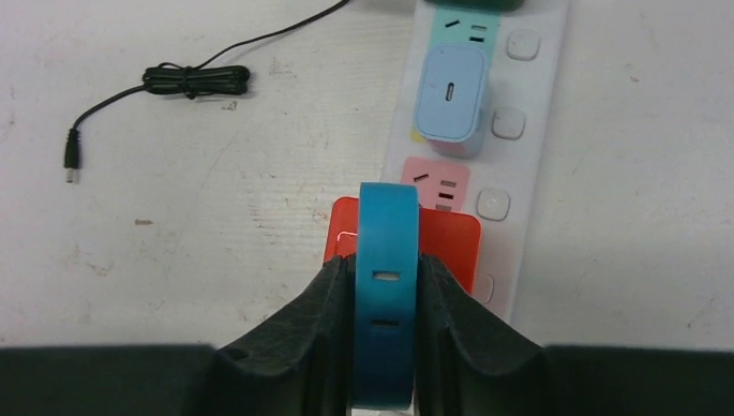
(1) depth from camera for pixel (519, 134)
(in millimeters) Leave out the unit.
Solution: 258
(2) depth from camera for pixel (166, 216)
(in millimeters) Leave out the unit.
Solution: 299
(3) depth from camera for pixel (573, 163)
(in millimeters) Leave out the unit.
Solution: 252
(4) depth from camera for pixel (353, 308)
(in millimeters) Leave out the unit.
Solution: 120
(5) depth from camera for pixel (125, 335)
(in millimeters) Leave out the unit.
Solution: 298
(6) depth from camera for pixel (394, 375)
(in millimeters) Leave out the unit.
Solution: 119
